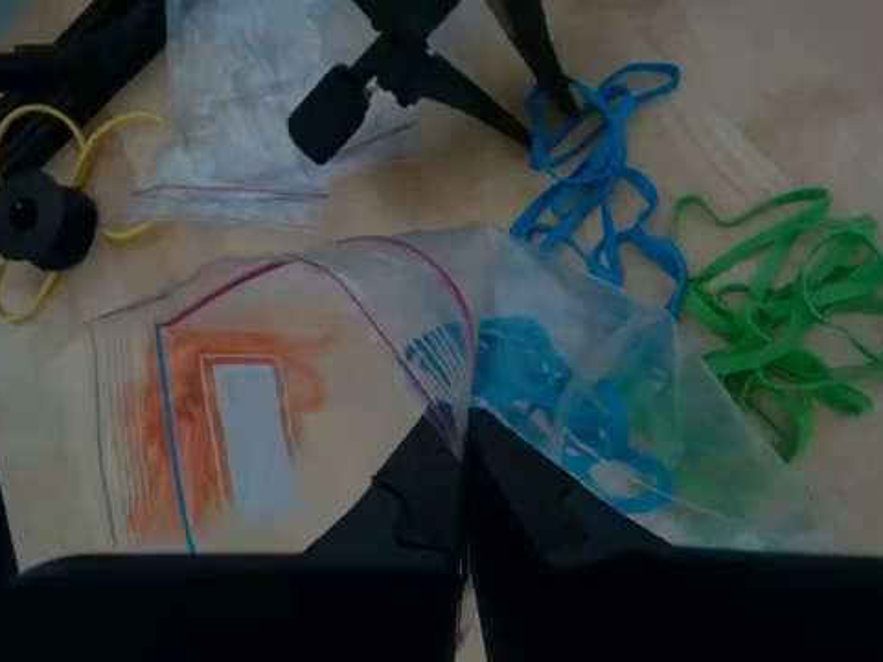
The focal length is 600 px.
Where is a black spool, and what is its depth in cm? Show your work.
Location: (43, 214)
Endpoints: (29, 261), (54, 180)
Size in the image = √((54 - 29)² + (261 - 180)²) = 85 px
True size ≈ 6.0 cm
Distance from the camera = focal length · true size / size in the image = 600 · 6.0 / 85 = 42.4 cm
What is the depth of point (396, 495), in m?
0.071
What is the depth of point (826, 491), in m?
0.231
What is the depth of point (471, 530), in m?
0.084
